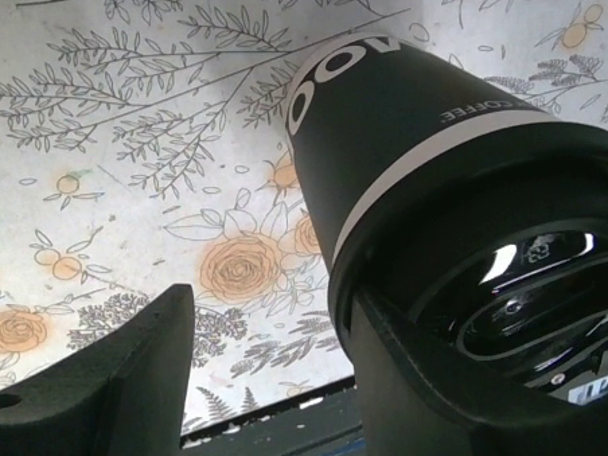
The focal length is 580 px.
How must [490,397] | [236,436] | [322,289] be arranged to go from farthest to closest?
[236,436]
[322,289]
[490,397]

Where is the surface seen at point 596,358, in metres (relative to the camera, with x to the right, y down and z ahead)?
(0.199, 0.089, 0.401)

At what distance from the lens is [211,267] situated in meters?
0.27

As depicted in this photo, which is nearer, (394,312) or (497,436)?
(497,436)

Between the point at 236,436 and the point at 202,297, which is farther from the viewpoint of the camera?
the point at 236,436

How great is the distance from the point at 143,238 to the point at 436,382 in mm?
189

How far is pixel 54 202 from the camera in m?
0.23

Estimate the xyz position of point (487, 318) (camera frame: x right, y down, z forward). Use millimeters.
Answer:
(46, 22, 147)

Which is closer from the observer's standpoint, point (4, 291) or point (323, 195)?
point (323, 195)

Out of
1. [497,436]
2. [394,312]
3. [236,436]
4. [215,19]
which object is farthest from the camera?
[236,436]

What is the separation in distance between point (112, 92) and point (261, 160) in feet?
0.22

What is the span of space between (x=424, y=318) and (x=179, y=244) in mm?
146

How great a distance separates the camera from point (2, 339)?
0.850 feet

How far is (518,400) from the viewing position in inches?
2.94

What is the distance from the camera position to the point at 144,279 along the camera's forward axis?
26.2cm

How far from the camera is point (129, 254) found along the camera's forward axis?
0.25 m

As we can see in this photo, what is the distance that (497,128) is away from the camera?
13.4cm

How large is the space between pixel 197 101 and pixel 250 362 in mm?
156

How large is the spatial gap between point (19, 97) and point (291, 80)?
0.327ft

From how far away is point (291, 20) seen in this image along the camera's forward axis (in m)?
0.21

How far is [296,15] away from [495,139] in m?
0.11

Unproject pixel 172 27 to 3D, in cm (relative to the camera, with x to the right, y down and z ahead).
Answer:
(-4.6, -7.1, 20.1)

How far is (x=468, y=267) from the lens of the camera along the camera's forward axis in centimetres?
13.3
